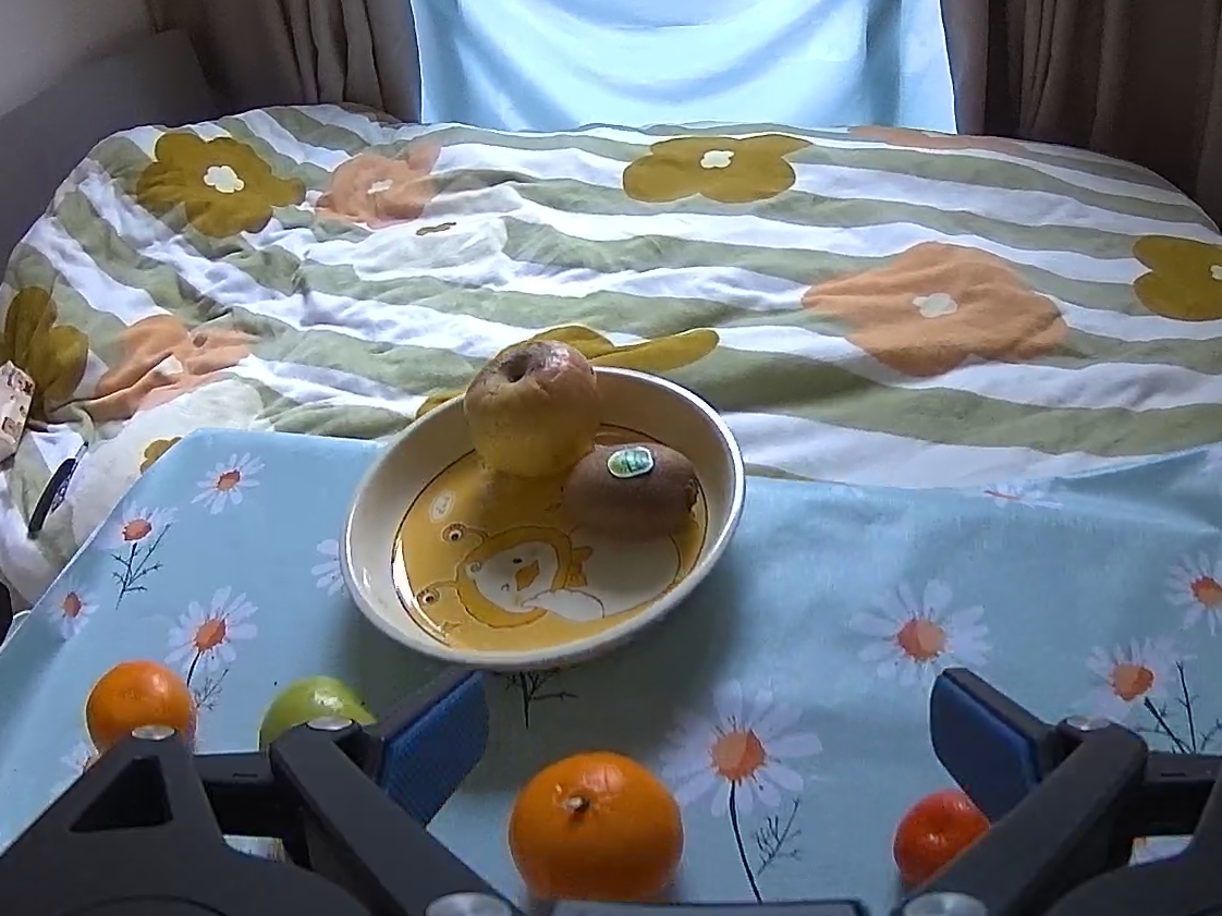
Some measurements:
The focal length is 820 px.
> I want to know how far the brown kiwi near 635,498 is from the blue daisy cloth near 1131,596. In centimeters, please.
24.0 centimeters.
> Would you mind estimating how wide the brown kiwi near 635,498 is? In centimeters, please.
4.5 centimeters.
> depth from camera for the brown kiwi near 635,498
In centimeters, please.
37.3 centimeters.
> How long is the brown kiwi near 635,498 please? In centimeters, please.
6.4 centimeters.
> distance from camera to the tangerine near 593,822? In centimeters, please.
24.7 centimeters.
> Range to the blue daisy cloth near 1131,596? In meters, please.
0.345 meters.
